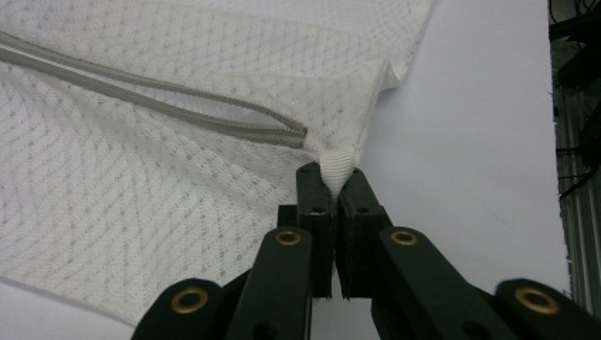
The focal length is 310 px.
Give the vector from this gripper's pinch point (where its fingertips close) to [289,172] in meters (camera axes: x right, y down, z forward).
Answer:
(-0.013, -0.006, 0.010)

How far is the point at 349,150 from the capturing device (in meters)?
0.095

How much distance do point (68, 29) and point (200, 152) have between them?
139mm

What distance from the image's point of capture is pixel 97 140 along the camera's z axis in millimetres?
133

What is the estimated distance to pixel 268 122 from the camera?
146 mm

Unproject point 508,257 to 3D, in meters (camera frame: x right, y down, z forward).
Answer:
(0.094, 0.039, 0.137)

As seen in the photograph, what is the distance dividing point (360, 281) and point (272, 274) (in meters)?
0.028

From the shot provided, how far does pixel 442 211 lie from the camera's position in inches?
5.72

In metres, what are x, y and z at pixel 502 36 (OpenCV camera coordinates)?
(0.143, -0.094, 0.215)

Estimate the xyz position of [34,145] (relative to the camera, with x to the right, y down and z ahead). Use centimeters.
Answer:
(-11.4, -1.1, 13.1)

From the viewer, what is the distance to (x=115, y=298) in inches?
4.60

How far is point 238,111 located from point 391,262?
11.5 centimetres

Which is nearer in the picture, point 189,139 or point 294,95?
point 189,139

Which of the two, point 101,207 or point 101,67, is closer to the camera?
point 101,207

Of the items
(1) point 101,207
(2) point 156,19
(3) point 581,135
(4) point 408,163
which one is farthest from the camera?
(3) point 581,135

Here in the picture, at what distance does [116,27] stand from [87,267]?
0.480 ft

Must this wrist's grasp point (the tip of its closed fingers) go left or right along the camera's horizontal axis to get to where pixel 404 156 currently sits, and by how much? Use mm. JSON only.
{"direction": "right", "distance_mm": 45}

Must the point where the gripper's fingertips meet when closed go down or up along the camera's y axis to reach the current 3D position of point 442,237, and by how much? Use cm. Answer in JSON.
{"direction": "down", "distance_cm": 2.4}

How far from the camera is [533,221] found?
147 millimetres

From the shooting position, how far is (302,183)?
0.090 meters

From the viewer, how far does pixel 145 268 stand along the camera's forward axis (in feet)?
0.401

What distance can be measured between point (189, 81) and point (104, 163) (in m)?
0.068

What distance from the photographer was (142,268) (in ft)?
0.401

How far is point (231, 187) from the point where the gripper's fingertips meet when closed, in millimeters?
35

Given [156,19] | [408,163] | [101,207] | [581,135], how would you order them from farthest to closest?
1. [581,135]
2. [156,19]
3. [408,163]
4. [101,207]

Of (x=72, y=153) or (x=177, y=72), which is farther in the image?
(x=177, y=72)

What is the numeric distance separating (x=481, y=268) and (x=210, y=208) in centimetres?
11.8
